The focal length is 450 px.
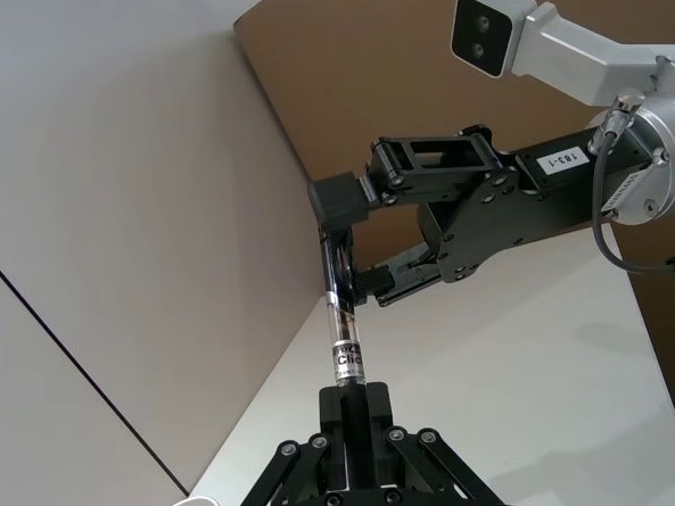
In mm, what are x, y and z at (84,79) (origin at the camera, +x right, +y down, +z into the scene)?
(-312, -215, 545)

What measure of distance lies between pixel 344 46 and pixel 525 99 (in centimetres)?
30.0

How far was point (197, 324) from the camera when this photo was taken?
1.990 feet

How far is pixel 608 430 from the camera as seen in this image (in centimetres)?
35.7

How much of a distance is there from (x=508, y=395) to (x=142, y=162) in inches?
20.55

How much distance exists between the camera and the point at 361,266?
3.082 ft

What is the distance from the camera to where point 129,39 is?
61.4cm

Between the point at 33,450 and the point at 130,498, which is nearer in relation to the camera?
the point at 33,450

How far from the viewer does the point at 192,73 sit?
0.706 meters

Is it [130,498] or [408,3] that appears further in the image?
[408,3]

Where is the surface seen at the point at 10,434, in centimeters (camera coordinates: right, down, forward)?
(-29.6, 16.5, 40.3)

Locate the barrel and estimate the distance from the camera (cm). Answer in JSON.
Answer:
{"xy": [343, 325], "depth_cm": 17.5}

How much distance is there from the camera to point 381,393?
161 mm

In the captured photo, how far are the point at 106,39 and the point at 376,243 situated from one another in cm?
56.0

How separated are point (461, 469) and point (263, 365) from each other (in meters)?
0.589

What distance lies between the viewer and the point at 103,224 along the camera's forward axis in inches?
20.70

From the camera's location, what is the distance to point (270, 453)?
1.742 ft

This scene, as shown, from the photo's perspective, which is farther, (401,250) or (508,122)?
(401,250)
